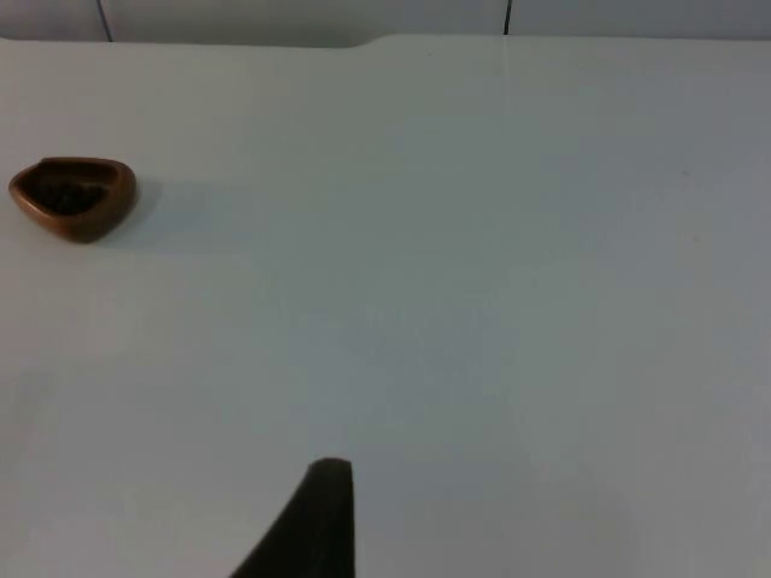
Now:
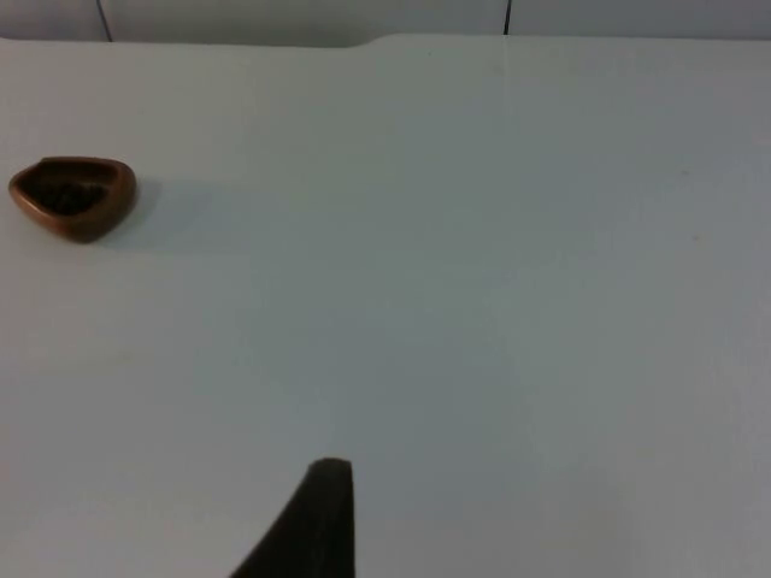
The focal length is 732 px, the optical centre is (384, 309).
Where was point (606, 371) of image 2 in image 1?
[606, 372]
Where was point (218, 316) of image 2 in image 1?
[219, 316]
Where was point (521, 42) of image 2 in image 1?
[521, 42]
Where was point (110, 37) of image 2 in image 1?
[110, 37]
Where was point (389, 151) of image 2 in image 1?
[389, 151]
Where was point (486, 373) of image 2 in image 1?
[486, 374]
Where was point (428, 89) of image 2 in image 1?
[428, 89]
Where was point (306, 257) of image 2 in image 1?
[306, 257]
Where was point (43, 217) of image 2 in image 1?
[44, 217]
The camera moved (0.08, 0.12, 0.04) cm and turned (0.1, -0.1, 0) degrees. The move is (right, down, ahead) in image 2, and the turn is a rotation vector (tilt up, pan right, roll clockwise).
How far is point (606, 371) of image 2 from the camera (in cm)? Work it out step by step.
Same point in image 1: (606, 372)
Lens distortion: small
Without the rotation = (606, 372) rotated by (-0.1, 0.1, 0) degrees = (607, 373)
Shift in y = 373 - 371 = 2 px, too small to triangulate
Estimated depth ≈ 46.2 cm
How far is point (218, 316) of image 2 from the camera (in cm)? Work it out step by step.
Same point in image 1: (219, 316)
Lens distortion: small
Without the rotation = (219, 316) rotated by (-0.1, 0.1, 0) degrees = (220, 317)
Shift in x = 220 - 218 = 2 px, too small to triangulate
Estimated depth ≈ 49.6 cm
